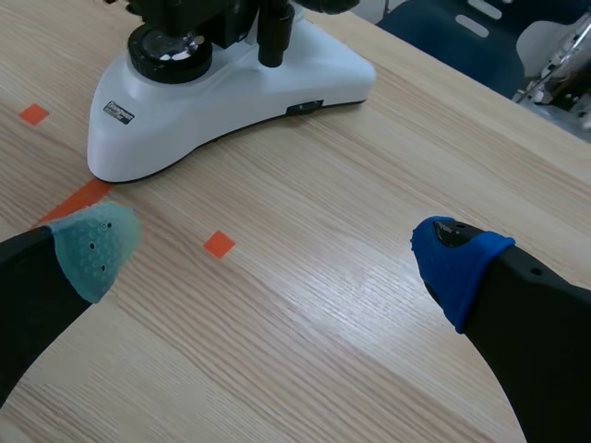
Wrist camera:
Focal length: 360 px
From where the camera stands, is the spot at [427, 185] or the microscope near [230, 92] closer? Reply in plain English. Between the spot at [427, 185] and the microscope near [230, 92], the lens is nearest to the microscope near [230, 92].
